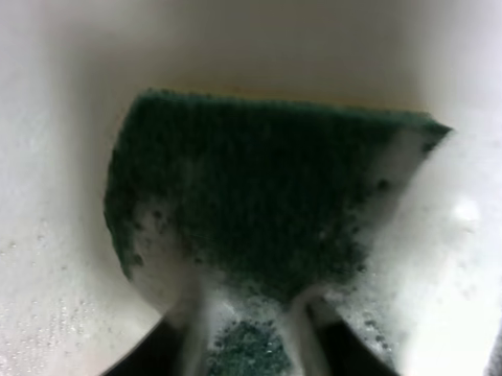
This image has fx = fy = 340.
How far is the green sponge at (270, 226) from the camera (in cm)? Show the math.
True span ≈ 4.7 cm
Endpoints: (264, 296), (282, 102)
Span in the image = √((282 - 264)² + (296 - 102)²) = 195 px
Distance = focal length · true span / span in the image = 340 · 4.7 / 195 = 8.2 cm
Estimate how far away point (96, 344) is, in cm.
10.1
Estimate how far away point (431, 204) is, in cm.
9.2
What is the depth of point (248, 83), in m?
0.08
